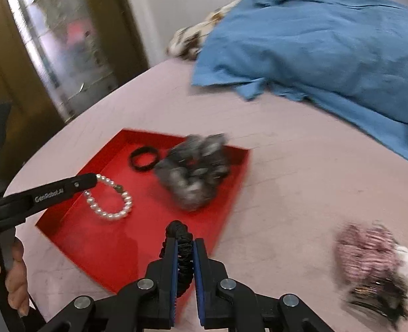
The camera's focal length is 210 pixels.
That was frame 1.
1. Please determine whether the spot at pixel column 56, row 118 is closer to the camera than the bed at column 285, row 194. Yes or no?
No
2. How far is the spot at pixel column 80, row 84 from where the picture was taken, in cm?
79.8 cm
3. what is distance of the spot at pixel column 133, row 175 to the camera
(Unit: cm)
30.6 cm
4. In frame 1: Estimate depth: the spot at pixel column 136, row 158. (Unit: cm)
33.2 cm
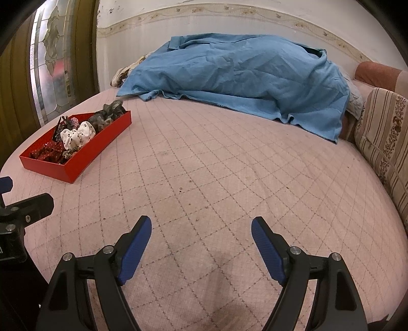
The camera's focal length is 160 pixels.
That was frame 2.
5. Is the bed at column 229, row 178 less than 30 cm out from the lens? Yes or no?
Yes
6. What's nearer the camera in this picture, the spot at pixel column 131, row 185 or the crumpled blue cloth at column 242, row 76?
The spot at pixel column 131, row 185
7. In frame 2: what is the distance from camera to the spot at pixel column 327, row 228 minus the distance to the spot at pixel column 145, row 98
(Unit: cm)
-35.2 cm
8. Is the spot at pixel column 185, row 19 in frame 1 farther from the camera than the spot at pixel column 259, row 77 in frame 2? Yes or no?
Yes
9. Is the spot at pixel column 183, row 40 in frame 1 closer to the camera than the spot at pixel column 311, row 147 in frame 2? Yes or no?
No
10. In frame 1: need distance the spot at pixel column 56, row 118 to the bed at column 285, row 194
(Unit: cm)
95.7 cm
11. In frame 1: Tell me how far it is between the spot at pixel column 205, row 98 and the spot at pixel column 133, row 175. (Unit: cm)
26.7 cm
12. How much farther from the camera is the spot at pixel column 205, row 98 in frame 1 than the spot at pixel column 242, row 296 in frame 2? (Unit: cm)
36.7 cm
